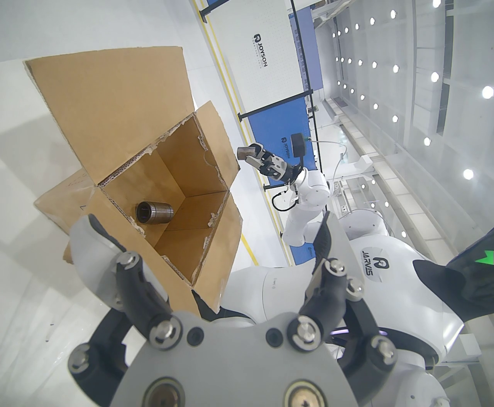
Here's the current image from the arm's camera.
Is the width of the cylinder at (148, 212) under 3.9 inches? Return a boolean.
True
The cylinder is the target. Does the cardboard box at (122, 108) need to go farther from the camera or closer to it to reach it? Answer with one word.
farther
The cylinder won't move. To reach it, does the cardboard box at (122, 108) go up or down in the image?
down
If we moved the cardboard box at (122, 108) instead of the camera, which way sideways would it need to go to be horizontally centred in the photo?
right
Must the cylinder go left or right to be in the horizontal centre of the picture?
right
